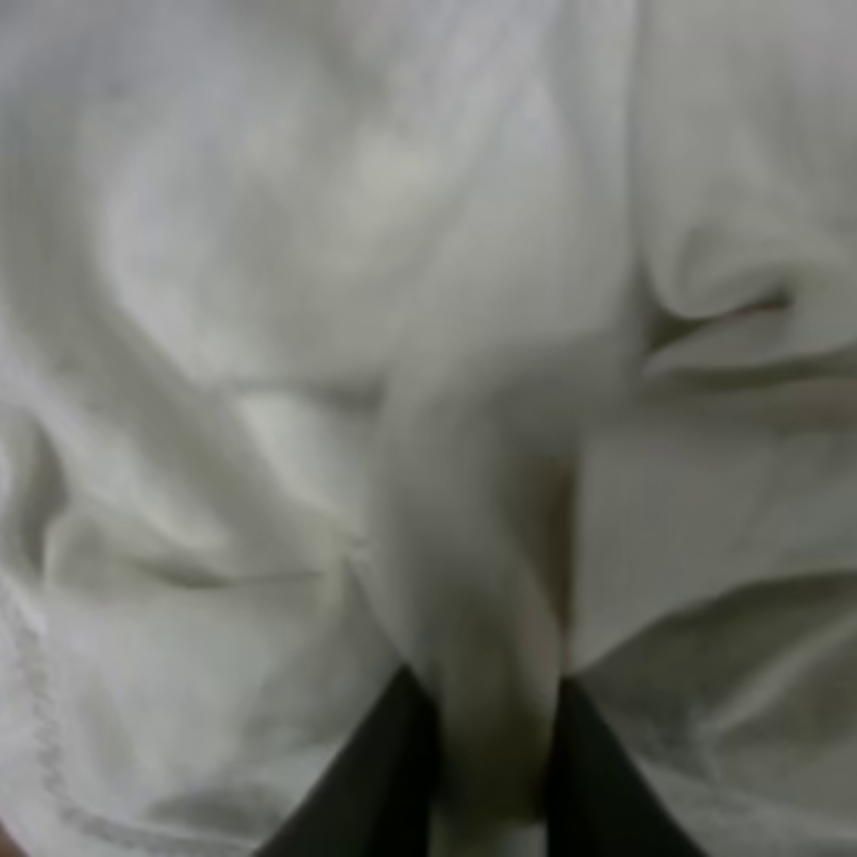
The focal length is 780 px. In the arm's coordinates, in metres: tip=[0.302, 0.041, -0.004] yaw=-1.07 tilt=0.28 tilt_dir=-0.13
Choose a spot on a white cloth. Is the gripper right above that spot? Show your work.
White cloth: pixel (508, 343)
Going straight down, the gripper lands at: (484, 703)
Error right in the picture: about 0.004 m
Error up in the picture: about 0.043 m
Picture right, in the arm's axes = (cos(yaw), sin(yaw)) = (cos(-1.07), sin(-1.07)) = (0.480, -0.877)
Picture up, in the arm's axes = (-sin(yaw), cos(yaw)) = (0.877, 0.480)
Move = error right * picture right + error up * picture up = 0.004 * (0.480, -0.877) + 0.043 * (0.877, 0.480) = (0.040, 0.017) m
Goal = tip + move = (0.302, 0.041) + (0.040, 0.017) = (0.342, 0.058) m
Distance to move = sqrt(0.040^2 + 0.017^2) = 0.043 m
Lined up (within 0.02 m)? 0.043 >= 0.02, so no
